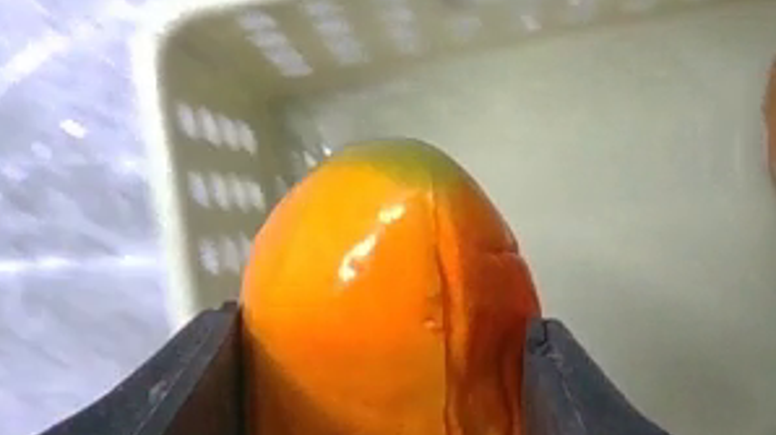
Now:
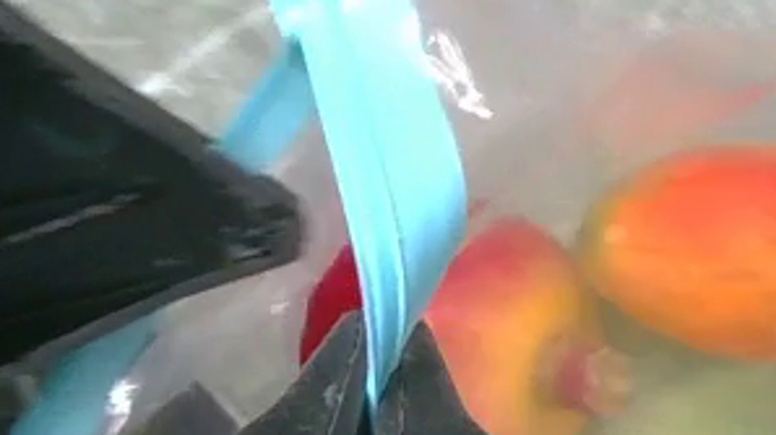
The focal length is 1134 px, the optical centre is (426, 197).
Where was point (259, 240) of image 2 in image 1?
moved
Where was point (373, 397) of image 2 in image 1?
on the gripper
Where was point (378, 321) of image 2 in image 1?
moved
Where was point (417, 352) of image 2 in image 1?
on the gripper
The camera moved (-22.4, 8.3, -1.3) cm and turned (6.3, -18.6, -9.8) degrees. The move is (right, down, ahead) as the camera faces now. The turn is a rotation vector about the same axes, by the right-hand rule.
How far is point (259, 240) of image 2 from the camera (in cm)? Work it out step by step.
In image 1: it moved, so can't triangulate
Depth ≈ 23.0 cm
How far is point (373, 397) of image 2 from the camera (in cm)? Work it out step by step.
In image 1: it moves with the camera, so can't triangulate
Depth ≈ 11.2 cm
